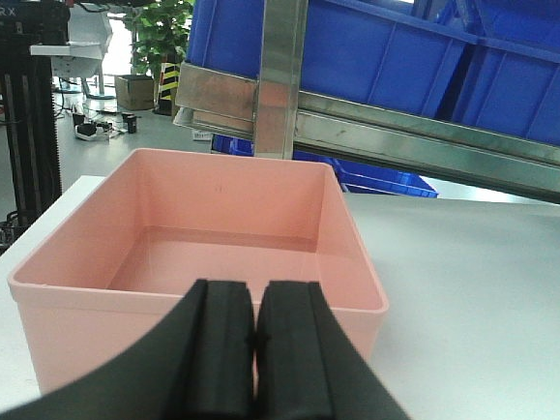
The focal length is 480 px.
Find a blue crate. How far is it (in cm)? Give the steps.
Location: (514, 94)
Edges: (509, 133), (529, 46)
Size in the image = √((529 − 509)² + (133 − 46)²) = 89 px
Physical size ≈ 14.2 cm
Distance from the camera = focal length × physical size / size in the image = 480 × 14.2 / 89 = 76.6 cm
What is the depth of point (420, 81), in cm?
80.0
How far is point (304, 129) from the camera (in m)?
0.742
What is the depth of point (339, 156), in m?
0.796
